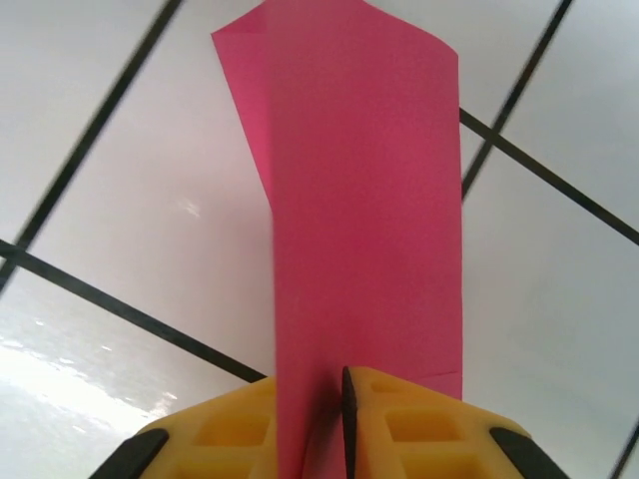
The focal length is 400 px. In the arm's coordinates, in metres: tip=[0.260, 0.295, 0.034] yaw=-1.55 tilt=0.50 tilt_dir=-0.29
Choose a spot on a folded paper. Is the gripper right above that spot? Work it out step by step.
Folded paper: pixel (369, 200)
Spot straight below the gripper: (314, 361)
Error right in the picture ≈ 0.015 m
Error up in the picture ≈ 0.047 m
Picture right, in the arm's axes = (cos(yaw), sin(yaw)) = (cos(-1.55), sin(-1.55)) = (0.021, -1.000)
Picture up, in the arm's axes = (-sin(yaw), cos(yaw)) = (1.000, 0.021)
Move = error right × picture right + error up × picture up = 0.015 × (0.021, -1.000) + 0.047 × (1.000, 0.021) = (0.047, -0.014) m
New position = tip + move = (0.260, 0.295) + (0.047, -0.014) = (0.307, 0.281) m
Length of the move = √(0.047² + (-0.014)²) = 0.049 m
Lined up (within 0.02 m)? 0.049 ≥ 0.02, so no
